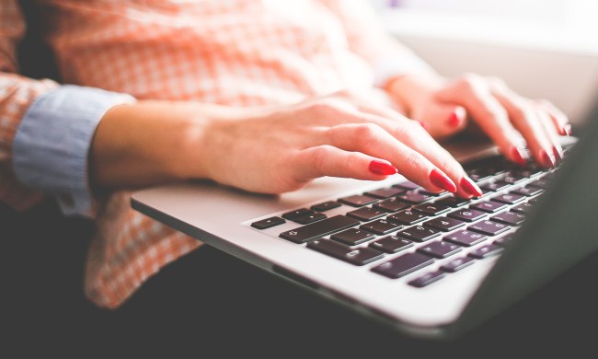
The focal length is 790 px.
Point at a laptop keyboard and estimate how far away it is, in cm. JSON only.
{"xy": [419, 224], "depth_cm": 49.6}
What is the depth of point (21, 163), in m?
0.601
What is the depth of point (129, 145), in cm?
58.2
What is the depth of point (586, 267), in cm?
50.1
